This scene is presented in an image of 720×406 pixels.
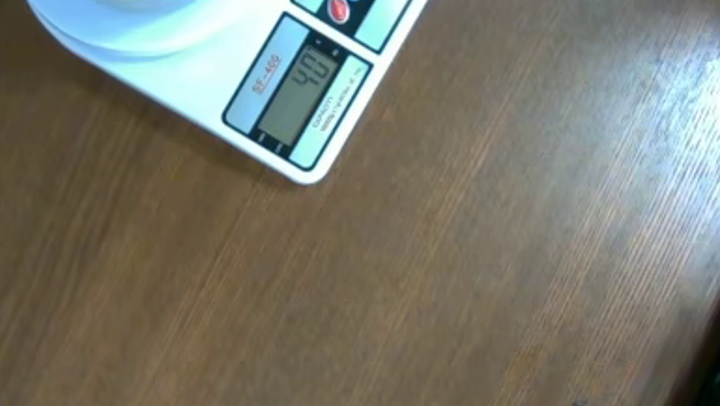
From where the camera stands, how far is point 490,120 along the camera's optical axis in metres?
0.348

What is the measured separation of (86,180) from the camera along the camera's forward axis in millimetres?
326

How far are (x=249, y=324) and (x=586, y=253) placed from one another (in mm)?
185

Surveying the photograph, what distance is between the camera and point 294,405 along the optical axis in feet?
1.058

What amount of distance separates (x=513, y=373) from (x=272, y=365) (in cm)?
12.9

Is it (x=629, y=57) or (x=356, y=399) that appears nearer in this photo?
(x=356, y=399)

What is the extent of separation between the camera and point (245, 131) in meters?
0.316

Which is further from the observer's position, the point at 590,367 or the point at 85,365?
the point at 590,367

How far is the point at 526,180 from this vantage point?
34.6 centimetres

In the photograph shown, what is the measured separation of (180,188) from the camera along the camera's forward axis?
0.330 metres

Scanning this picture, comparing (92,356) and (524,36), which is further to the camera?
(524,36)

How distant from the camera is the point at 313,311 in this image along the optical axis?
32.9 cm

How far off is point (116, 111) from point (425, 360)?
0.721 ft

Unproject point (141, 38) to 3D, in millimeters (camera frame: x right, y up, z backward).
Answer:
(-111, 83, -296)

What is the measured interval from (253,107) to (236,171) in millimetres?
38

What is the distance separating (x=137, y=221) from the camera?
32.6cm

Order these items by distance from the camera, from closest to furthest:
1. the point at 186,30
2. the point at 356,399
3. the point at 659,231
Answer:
the point at 186,30 → the point at 356,399 → the point at 659,231

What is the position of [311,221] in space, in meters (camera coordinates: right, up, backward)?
(-0.028, -0.010, -0.334)

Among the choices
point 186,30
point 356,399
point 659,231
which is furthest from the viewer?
point 659,231

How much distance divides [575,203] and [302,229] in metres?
0.148

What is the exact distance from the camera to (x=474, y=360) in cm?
33.3

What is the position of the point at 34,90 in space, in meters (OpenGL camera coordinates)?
(-0.187, 0.065, -0.329)

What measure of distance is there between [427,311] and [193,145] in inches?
6.21
